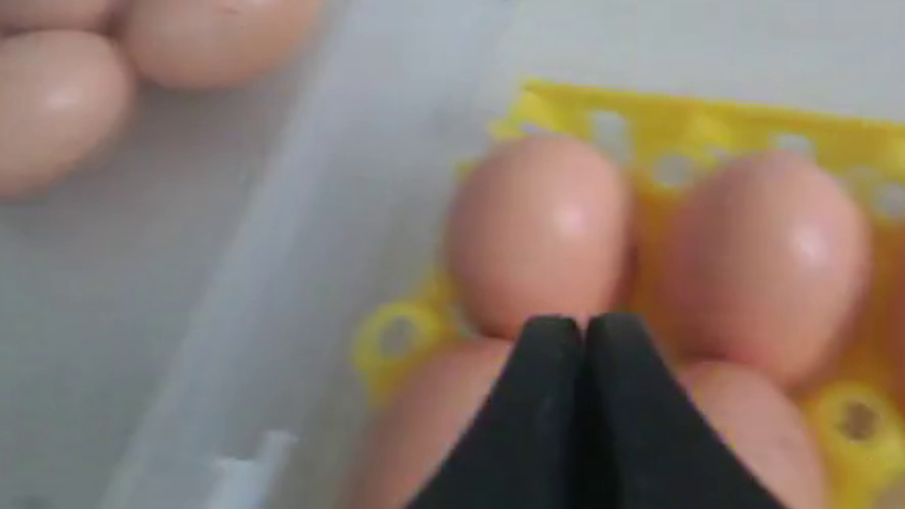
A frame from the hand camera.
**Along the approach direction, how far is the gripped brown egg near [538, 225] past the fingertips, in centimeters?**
7.8

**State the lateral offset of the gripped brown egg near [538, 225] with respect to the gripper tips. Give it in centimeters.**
left by 0.7

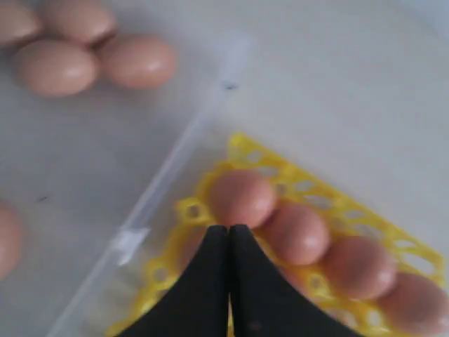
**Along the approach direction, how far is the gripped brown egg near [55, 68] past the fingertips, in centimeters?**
14.3

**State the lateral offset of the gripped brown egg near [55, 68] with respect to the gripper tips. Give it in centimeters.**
left by 11.4

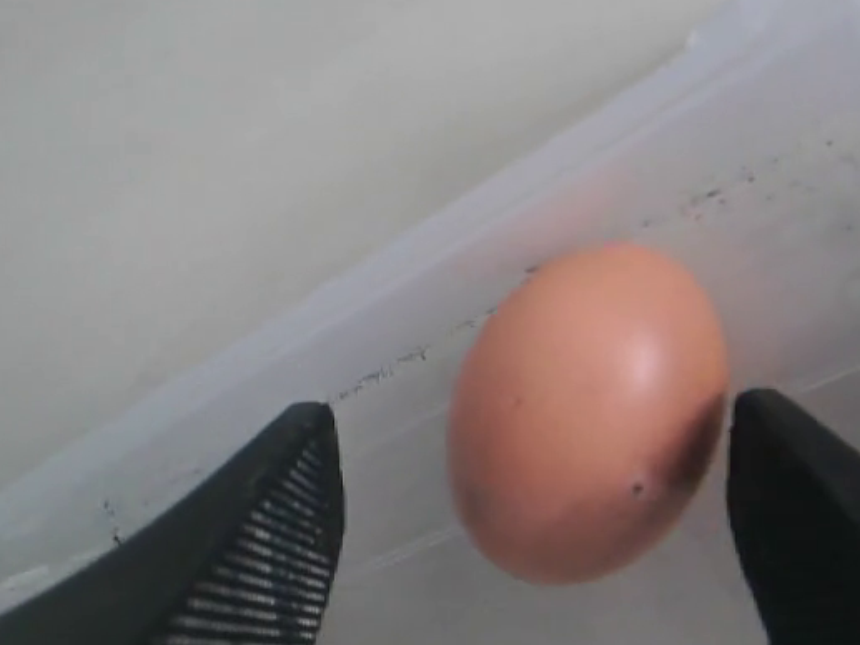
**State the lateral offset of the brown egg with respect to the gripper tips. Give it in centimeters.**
right by 0.7

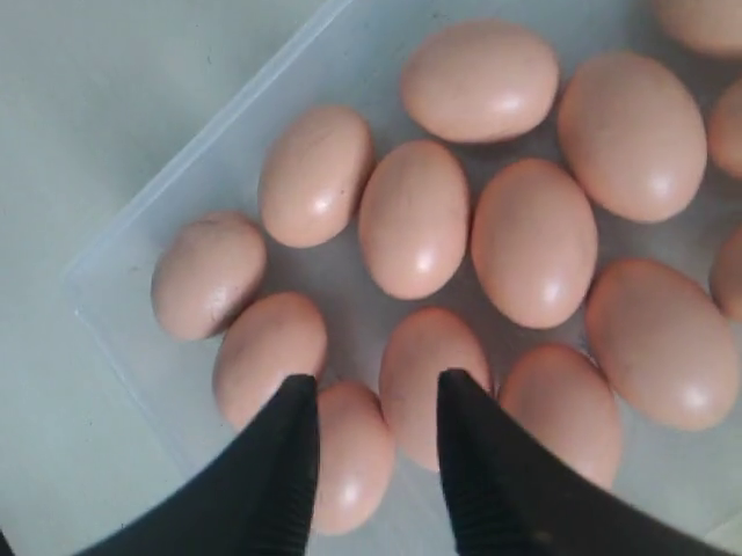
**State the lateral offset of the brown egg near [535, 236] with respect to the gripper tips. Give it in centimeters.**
right by 5.3

